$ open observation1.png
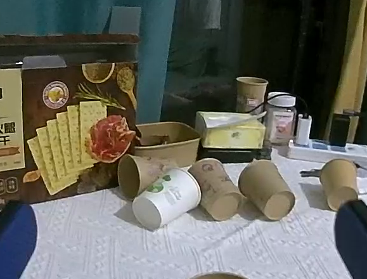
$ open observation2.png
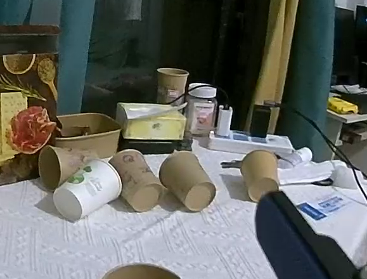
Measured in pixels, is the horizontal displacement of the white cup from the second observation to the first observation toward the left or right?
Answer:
Right
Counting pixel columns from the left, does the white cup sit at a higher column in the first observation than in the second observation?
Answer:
Yes
